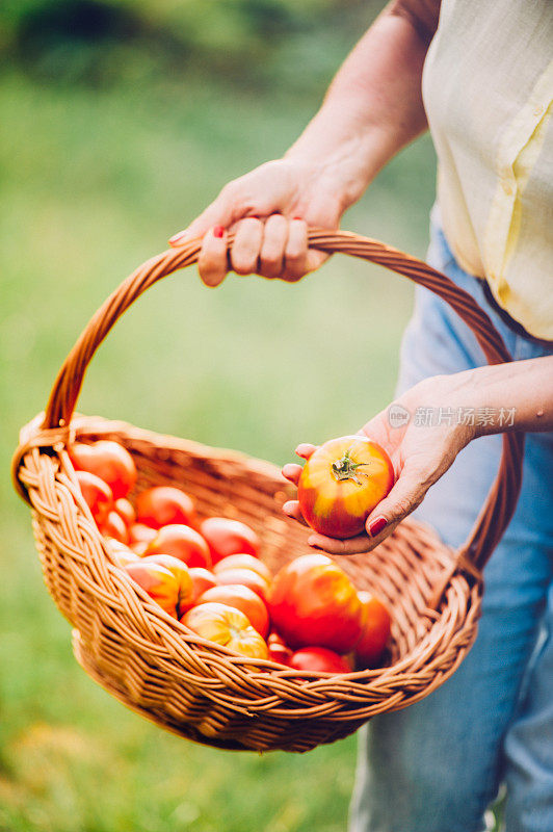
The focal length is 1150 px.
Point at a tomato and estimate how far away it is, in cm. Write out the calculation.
Position in the image: (344, 485)
Edge pixels: (315, 530), (372, 442)
Size in pixels = √((372 − 315)² + (530 − 442)²) = 105 px
True size ≈ 7.8 cm
Distance = focal length × true size / size in pixels = 1150 × 7.8 / 105 = 85.4 cm
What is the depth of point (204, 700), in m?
0.857
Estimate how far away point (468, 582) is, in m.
1.017
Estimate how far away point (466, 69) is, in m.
0.862
